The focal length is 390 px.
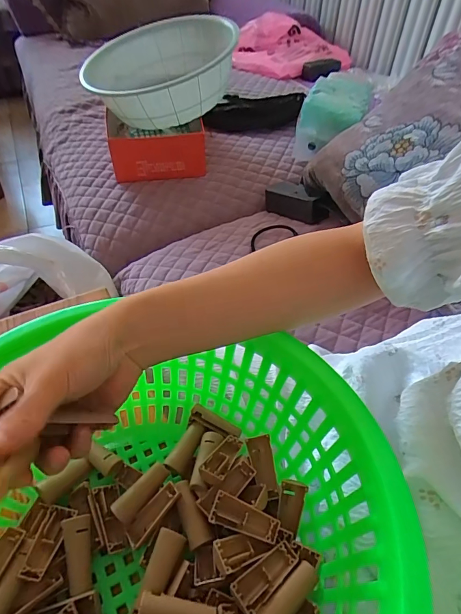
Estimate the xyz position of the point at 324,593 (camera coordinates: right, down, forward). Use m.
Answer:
(0.064, 0.194, 0.265)

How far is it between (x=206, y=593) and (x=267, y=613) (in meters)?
0.044

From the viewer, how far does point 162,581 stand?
0.265 m

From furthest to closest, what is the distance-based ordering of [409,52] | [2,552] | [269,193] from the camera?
1. [409,52]
2. [269,193]
3. [2,552]

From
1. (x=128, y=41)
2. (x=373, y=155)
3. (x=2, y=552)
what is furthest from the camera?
(x=128, y=41)

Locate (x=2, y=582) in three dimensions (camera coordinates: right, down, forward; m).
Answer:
(-0.154, 0.185, 0.263)

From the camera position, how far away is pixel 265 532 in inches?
11.21

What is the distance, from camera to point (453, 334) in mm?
405

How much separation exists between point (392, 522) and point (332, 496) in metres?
0.061

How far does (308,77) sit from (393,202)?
1297 mm

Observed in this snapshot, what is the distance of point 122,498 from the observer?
1.019 ft

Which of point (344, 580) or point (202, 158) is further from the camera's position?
point (202, 158)

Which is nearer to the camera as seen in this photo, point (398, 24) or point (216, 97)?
point (216, 97)

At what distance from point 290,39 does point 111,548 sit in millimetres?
1771

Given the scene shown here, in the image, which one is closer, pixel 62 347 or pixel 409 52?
pixel 62 347

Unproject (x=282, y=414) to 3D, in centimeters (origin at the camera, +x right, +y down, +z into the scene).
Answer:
(4.4, 9.1, 32.9)

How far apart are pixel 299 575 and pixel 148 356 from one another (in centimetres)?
18.3

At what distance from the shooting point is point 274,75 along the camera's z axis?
4.559ft

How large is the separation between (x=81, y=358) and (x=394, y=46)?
1677mm

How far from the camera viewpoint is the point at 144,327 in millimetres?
258

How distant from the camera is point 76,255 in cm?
73.0

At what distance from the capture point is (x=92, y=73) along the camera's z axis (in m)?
0.848

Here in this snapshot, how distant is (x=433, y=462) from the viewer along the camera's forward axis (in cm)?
29.1
